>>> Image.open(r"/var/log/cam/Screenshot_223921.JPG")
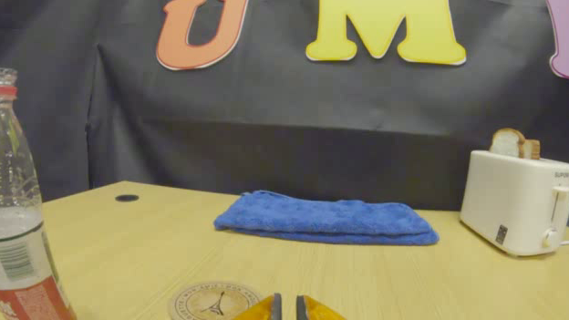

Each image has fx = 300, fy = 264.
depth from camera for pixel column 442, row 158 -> 532 millimeters
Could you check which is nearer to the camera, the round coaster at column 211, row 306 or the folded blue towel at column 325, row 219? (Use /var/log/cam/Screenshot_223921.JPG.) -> the round coaster
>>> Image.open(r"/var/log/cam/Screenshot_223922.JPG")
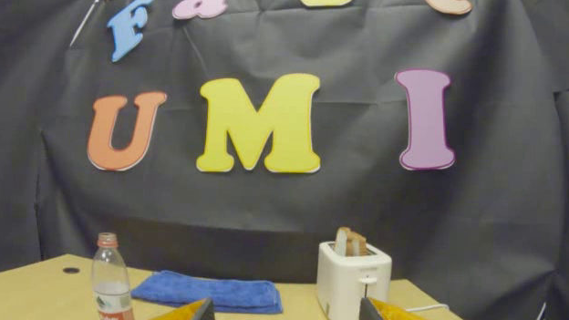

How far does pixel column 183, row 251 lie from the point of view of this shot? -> 761 millimeters
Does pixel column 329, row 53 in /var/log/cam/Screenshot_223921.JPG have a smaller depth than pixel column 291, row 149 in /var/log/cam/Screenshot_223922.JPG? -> yes
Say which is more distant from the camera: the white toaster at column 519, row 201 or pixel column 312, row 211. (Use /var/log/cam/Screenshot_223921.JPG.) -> pixel column 312, row 211
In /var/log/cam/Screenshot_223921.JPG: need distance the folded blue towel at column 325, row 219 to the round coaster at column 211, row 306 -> 268 millimeters
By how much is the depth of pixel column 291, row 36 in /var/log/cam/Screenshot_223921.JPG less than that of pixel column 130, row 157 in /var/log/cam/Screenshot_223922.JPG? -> 205 millimeters
